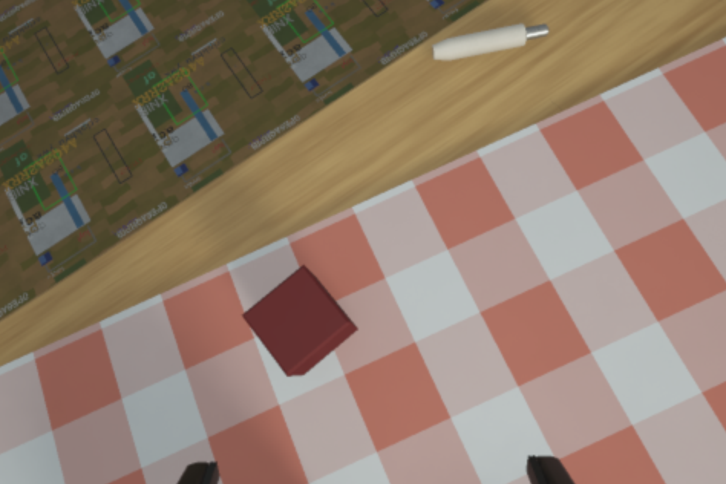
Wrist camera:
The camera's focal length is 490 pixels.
To be level with the block, the gripper must still advance 6.0 centimetres.
The up/down move of the end effector in its own frame that lines it up with the plug is 8.7 centimetres up.
The approach-axis offset between the TCP and the surface at (569, 92) is 14.1 centimetres.
